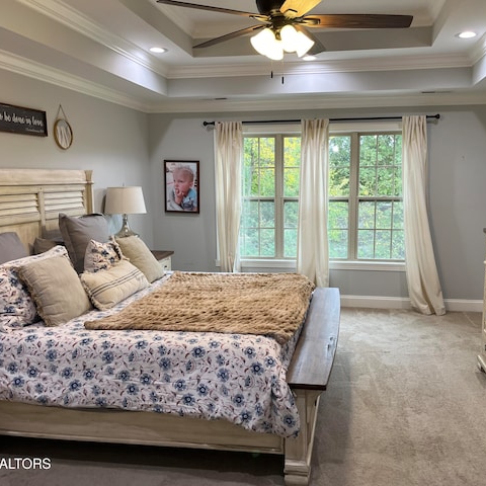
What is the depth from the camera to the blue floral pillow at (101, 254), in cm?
316.8
